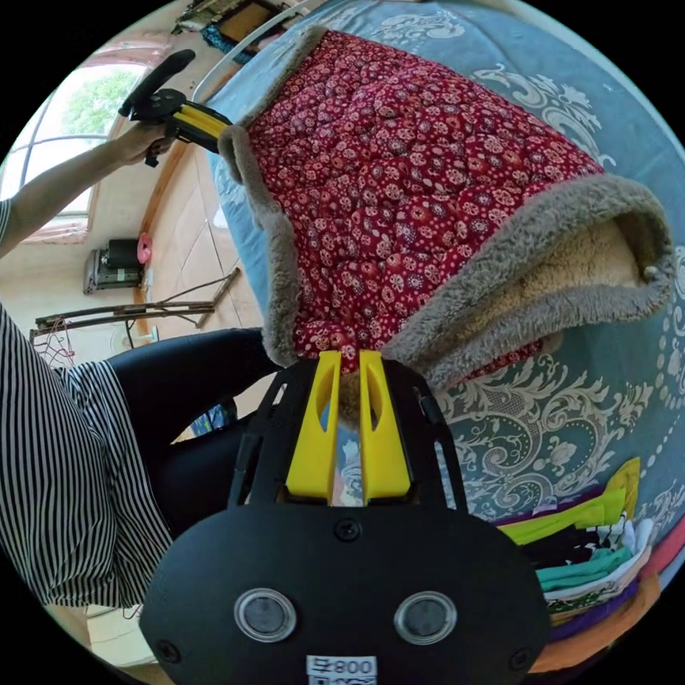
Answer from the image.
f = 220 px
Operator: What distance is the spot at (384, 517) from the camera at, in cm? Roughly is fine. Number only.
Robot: 4
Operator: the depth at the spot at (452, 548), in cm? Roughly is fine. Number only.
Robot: 3
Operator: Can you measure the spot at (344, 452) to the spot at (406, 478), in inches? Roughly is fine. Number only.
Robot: 11
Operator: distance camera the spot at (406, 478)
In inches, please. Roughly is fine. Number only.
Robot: 2
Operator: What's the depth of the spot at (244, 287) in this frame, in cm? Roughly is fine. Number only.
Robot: 107
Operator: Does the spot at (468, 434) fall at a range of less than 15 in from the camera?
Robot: Yes
